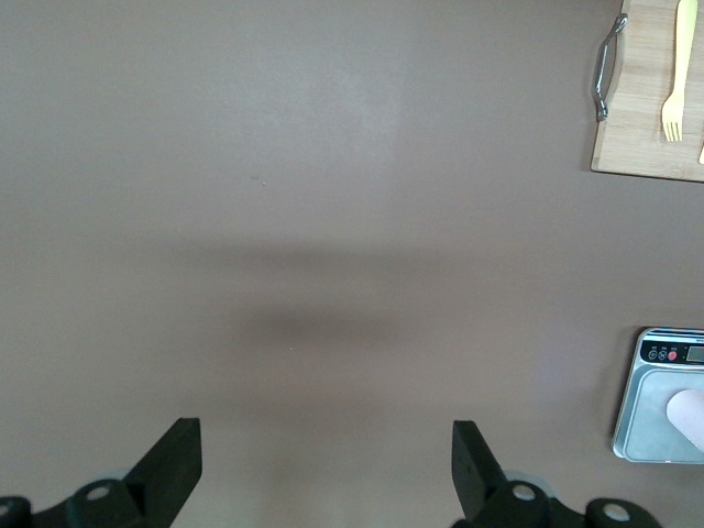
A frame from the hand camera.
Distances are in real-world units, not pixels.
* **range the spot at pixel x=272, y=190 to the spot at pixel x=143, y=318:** 23 cm
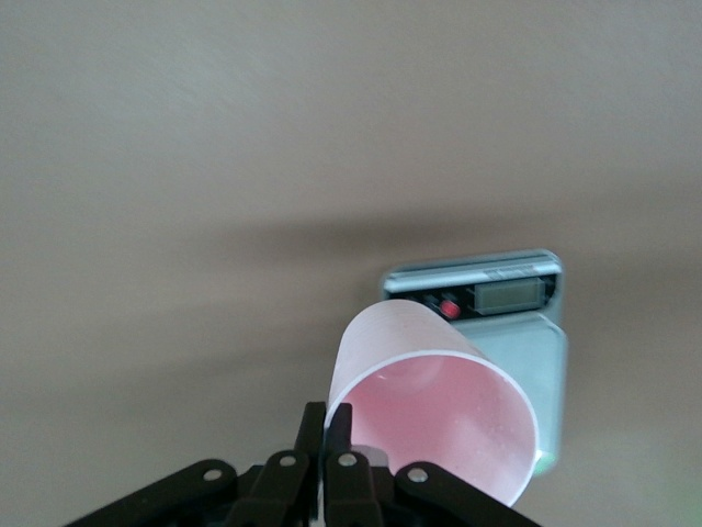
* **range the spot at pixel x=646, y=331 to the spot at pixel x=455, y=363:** 27 cm
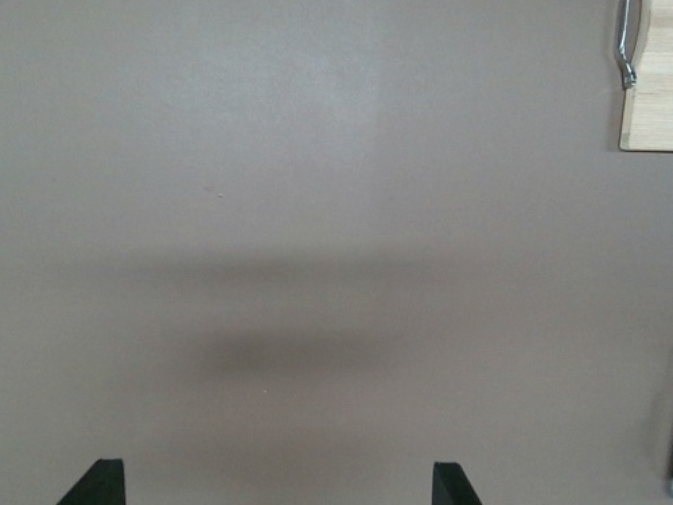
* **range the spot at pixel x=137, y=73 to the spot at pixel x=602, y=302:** 53 cm
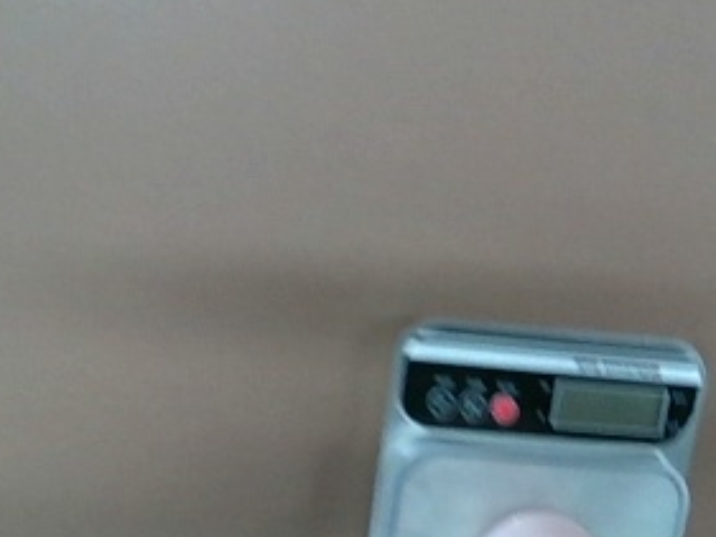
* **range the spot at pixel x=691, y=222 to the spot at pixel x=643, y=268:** 3 cm
